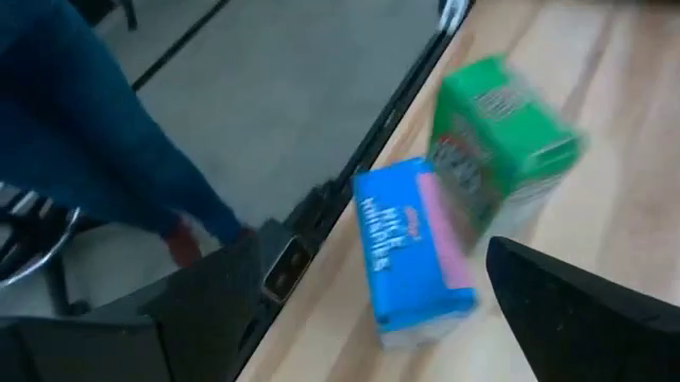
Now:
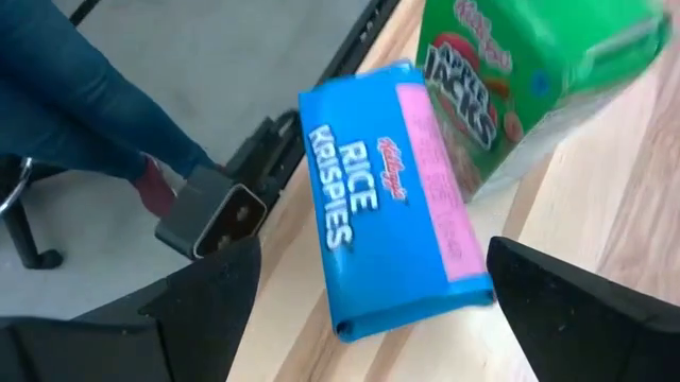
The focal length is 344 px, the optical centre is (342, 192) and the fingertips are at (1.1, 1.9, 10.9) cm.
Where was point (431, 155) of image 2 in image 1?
[440, 216]
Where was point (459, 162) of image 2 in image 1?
[461, 221]
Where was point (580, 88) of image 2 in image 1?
[532, 176]
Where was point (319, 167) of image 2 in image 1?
[367, 223]
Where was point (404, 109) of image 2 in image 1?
[418, 188]
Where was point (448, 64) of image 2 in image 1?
[450, 154]
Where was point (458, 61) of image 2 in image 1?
[456, 152]
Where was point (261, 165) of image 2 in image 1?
[307, 223]
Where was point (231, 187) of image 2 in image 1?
[291, 237]
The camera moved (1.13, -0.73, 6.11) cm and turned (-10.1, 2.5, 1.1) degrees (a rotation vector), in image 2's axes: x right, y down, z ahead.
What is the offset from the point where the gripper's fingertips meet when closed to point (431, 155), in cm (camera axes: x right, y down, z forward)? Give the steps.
In image 1: (440, 216)
Lens distortion: small
With the camera's turn undone = (440, 216) rotated by (10.1, -2.5, -1.1) degrees = (424, 154)
Disparity in x = 424 - 431 = -7 px, too small to triangulate
Depth: about 9.0 cm
Right of the camera = (x - centre x) * depth / focal length = (431 - 342) * 9.0 / 344 = 2.3 cm
Down from the camera = (y - centre y) * depth / focal length = (155 - 192) * 9.0 / 344 = -1.0 cm
Offset = (right, down, depth) - fingertips = (2.3, -1.0, 9.0) - (1.1, 1.9, 10.9) = (1.2, -2.9, -1.9) cm
Is that point where the fingertips would close? no
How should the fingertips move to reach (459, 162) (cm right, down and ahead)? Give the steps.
In image 1: (461, 221)
Lens distortion: small, but the parallax is too slight for a reliable depth
Depth: about 18.7 cm
Right of the camera = (x - centre x) * depth / focal length = (459 - 342) * 18.7 / 344 = 6.4 cm
Down from the camera = (y - centre y) * depth / focal length = (162 - 192) * 18.7 / 344 = -1.6 cm
Offset = (right, down, depth) - fingertips = (6.4, -1.6, 18.7) - (1.1, 1.9, 10.9) = (5.3, -3.5, 7.8) cm
Is that point where the fingertips would close? no
